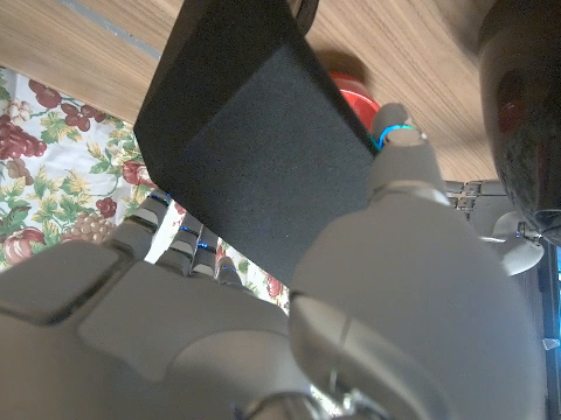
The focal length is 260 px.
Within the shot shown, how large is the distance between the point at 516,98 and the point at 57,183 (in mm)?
698

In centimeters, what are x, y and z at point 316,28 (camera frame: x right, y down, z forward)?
(4.0, -19.8, 31.9)

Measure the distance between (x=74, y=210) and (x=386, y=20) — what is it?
0.612m

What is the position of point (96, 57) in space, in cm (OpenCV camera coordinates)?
(-30.1, -22.9, 40.1)

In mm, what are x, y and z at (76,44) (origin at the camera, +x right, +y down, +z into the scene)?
(-316, -236, 378)

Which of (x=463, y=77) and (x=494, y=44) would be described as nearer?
(x=494, y=44)

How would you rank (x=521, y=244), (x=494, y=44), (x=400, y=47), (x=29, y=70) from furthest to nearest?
(x=29, y=70) > (x=521, y=244) > (x=400, y=47) > (x=494, y=44)

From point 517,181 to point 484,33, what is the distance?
0.501 ft

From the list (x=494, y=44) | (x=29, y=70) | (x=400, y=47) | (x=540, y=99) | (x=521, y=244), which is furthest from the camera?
(x=29, y=70)

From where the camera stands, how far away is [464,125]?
0.457 m

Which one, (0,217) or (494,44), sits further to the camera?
(0,217)

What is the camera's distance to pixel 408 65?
1.181 feet

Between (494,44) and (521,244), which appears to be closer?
(494,44)

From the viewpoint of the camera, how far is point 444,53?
0.337m

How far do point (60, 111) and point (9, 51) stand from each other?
11.2cm

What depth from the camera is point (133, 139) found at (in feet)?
1.880

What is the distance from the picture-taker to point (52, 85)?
477mm

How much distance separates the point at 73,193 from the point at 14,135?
12.9 centimetres

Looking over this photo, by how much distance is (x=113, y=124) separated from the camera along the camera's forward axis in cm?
56.2

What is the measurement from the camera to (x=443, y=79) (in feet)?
1.229

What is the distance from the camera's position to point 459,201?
1.500 feet

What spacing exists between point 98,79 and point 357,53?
0.442 metres

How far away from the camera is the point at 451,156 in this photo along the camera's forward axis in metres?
0.555
